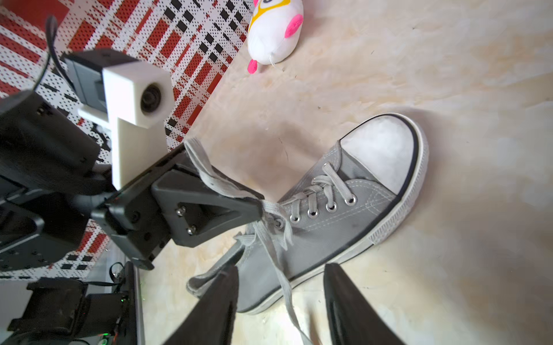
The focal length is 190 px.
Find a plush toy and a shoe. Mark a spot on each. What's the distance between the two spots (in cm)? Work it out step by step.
Plush toy: pixel (277, 18), depth ≈ 32.4 cm
Shoe: pixel (350, 201), depth ≈ 16.4 cm
Difference across the image ≈ 26.9 cm
Depth difference = 32.4 − 16.4 = 16.0 cm
Distance = √(difference across the image² + depth difference²) = √(26.9² + 16.0²) = 31.3 cm
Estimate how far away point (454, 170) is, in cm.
15.9
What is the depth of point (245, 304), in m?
0.191
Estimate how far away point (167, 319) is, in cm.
30.7
